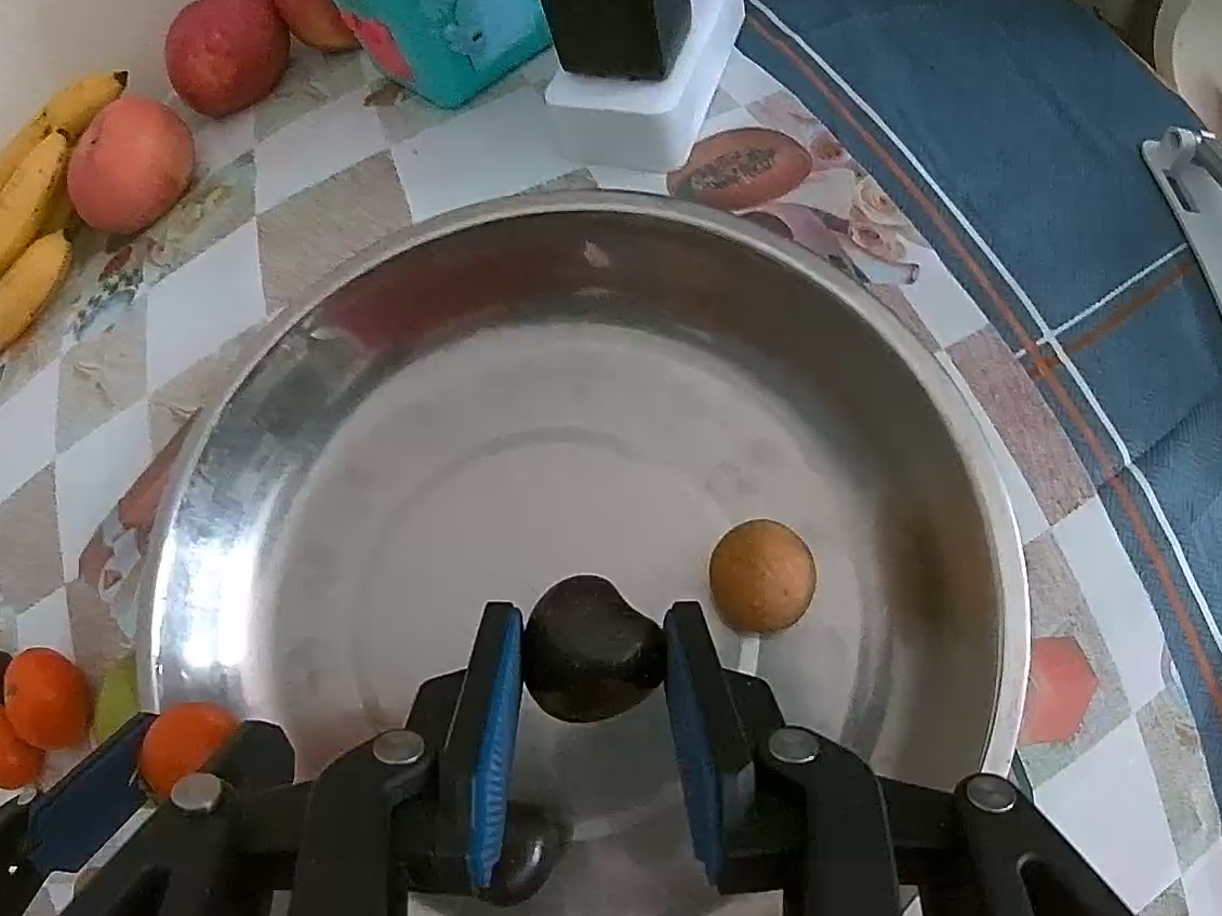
The dark fruit at (595,662) is roughly 26 mm across.
The estimated distance from the small brown fruit at (762,575) to the dark fruit at (595,662) is 54 mm.
When the small brown fruit at (762,575) and the dark fruit at (595,662) are compared by distance to the camera, the closer is the dark fruit.
For the small brown fruit at (762,575), the width is 26 mm.
